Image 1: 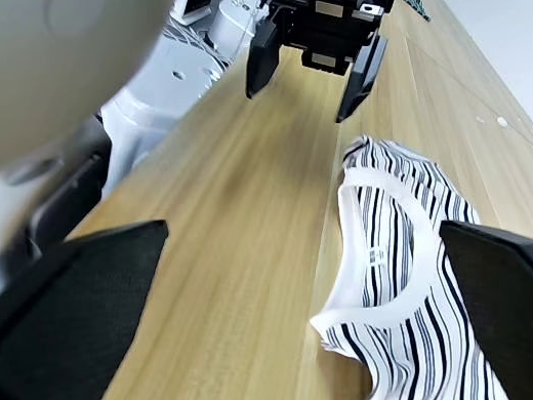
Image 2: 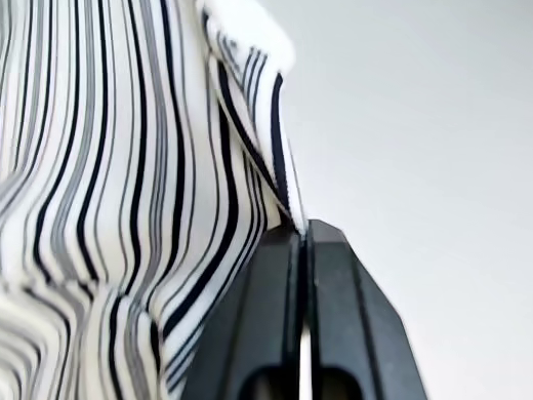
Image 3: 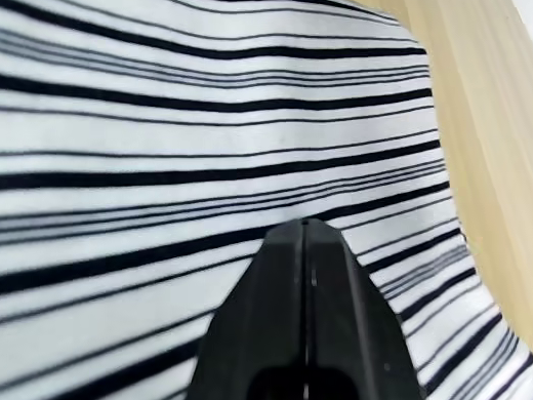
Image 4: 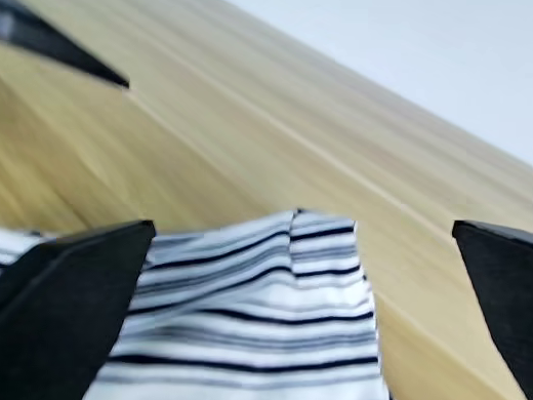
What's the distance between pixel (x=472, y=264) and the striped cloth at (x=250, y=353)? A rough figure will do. 103 millimeters
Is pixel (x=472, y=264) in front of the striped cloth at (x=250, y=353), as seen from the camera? Yes
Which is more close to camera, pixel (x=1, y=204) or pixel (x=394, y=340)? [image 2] Pixel (x=394, y=340)
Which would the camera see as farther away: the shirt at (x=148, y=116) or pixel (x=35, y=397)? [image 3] The shirt at (x=148, y=116)
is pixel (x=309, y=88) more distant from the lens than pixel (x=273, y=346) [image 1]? Yes
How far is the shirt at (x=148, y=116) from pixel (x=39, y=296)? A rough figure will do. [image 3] 66 millimeters
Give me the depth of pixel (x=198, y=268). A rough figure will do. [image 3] 107 millimeters
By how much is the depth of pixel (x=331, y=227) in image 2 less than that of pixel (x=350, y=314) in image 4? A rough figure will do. 103 millimeters
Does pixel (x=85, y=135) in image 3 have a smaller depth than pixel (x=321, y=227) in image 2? No
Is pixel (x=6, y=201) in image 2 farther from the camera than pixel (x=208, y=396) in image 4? Yes
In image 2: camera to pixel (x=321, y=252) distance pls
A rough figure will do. 70 millimeters
